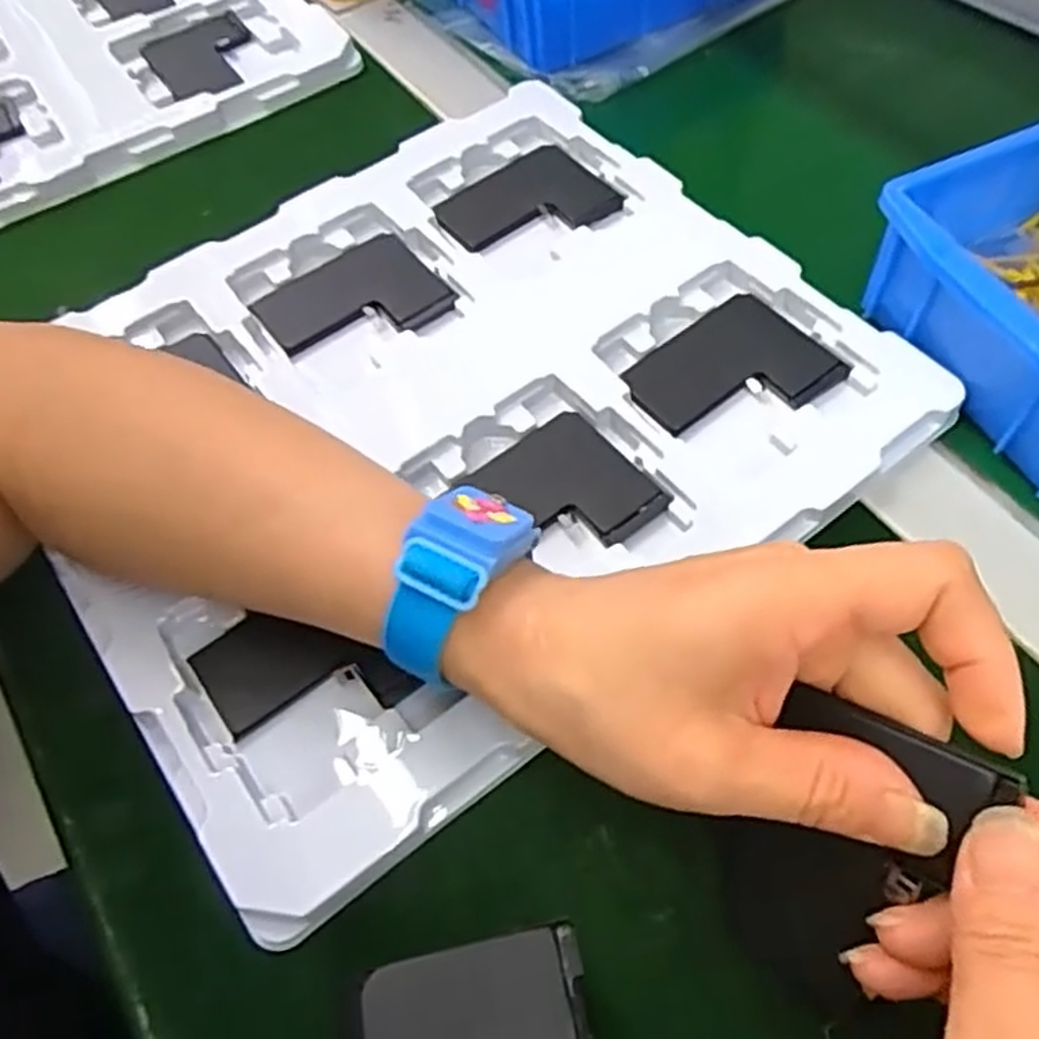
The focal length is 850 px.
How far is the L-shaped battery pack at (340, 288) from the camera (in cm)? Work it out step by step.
Opposite edges: (279, 344), (426, 266)
Real size ≈ 7.7 cm
Size in the image = √((426 − 279)² + (344 − 266)²) = 166 px
Distance = focal length × real size / size in the image = 850 × 7.7 / 166 = 39.4 cm
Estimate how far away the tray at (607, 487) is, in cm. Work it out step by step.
Opposite edges: (251, 940), (957, 377)
Real size ≈ 37.5 cm
Size in the image = √((957 − 251)² + (940 − 377)²) = 903 px
Distance = focal length × real size / size in the image = 850 × 37.5 / 903 = 35.3 cm
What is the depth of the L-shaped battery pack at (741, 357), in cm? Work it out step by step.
Opposite edges: (622, 378), (849, 367)
Real size ≈ 9.6 cm
Size in the image = √((849 − 622)² + (378 − 367)²) = 227 px
Distance = focal length × real size / size in the image = 850 × 9.6 / 227 = 35.9 cm
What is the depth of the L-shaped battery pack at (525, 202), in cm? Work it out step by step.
Opposite edges: (433, 211), (623, 196)
Real size ≈ 9.4 cm
Size in the image = √((623 − 433)² + (211 − 196)²) = 191 px
Distance = focal length × real size / size in the image = 850 × 9.4 / 191 = 41.8 cm
